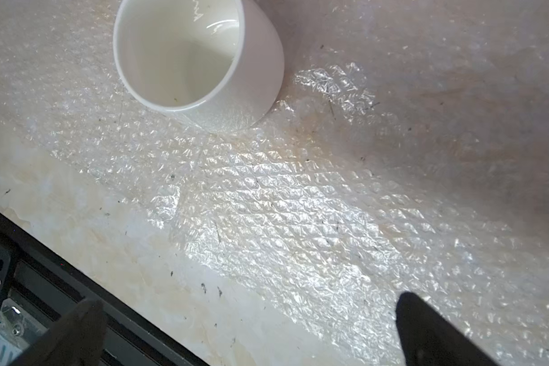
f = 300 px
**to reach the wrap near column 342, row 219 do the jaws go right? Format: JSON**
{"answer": true}

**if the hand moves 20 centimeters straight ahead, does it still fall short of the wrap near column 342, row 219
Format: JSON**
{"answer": false}

